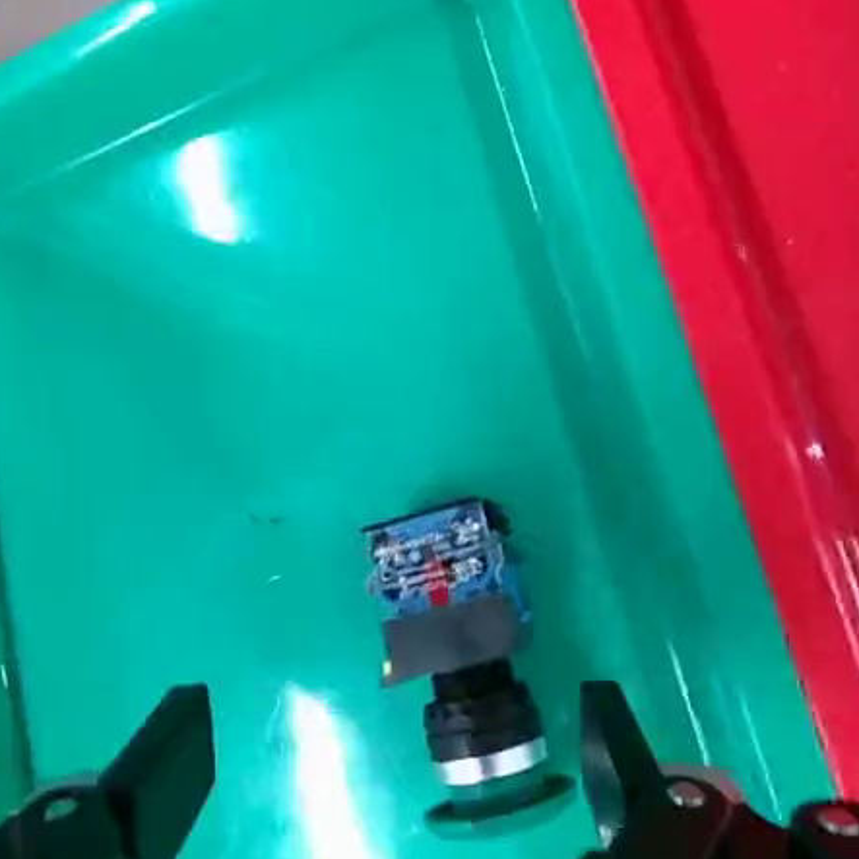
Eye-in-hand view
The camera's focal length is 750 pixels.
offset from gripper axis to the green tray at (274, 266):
left: 5 centimetres, then up: 10 centimetres
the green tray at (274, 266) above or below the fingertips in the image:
above
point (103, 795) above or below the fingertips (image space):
below
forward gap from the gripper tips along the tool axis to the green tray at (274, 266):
10 centimetres
